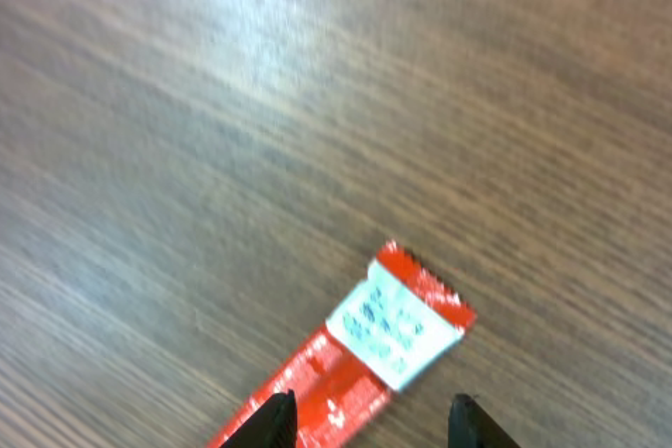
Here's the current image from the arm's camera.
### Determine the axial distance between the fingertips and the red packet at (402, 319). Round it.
4 centimetres.

